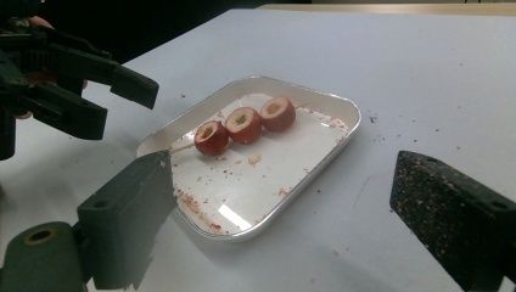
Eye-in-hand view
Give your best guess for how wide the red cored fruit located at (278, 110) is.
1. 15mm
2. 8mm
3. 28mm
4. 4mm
3
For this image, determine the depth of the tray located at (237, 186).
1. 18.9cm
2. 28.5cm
1
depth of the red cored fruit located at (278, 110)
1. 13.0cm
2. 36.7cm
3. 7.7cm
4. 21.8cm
4
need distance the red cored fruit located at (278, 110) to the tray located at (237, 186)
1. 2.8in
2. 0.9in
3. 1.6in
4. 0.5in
1
